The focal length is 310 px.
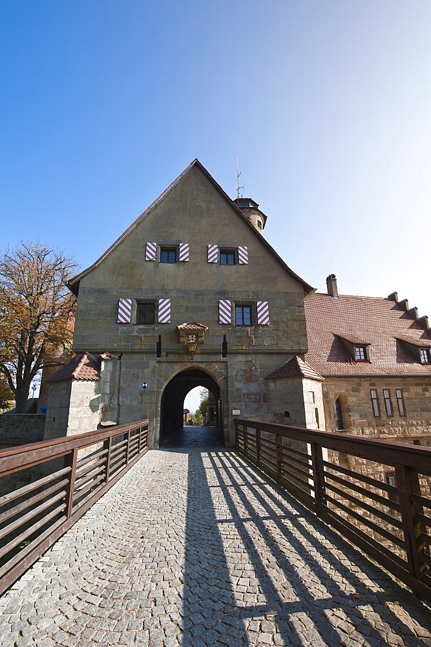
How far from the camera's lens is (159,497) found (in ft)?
16.9

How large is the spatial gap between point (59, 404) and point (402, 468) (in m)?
9.42

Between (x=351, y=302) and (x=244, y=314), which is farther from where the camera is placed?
(x=351, y=302)

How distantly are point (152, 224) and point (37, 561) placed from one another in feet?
36.5

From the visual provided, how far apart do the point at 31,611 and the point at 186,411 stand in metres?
35.9

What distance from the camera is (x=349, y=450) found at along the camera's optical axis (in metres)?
3.53

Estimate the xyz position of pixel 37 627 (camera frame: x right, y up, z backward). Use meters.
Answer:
(-1.21, -2.07, -2.12)

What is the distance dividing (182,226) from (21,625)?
11.7 m

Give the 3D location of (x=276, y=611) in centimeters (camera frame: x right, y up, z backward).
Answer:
(45, -209, -227)

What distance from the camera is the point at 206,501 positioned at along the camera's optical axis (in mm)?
4891

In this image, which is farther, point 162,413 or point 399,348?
point 399,348

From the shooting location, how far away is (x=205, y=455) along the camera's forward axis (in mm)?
9062

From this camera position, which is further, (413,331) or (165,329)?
(413,331)

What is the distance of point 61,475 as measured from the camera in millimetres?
3629

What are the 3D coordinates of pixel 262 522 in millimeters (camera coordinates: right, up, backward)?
(596, -2547, -4004)

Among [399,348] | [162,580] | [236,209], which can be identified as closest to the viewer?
[162,580]

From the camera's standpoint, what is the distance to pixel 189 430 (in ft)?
70.7

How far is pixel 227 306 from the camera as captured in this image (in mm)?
11688

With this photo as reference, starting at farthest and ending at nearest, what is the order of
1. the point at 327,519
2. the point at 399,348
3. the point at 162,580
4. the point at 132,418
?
the point at 399,348 → the point at 132,418 → the point at 327,519 → the point at 162,580

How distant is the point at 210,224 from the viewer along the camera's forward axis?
12.5 meters

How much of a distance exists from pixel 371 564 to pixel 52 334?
19.2 m

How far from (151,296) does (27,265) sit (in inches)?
473

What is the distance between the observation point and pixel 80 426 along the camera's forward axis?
363 inches
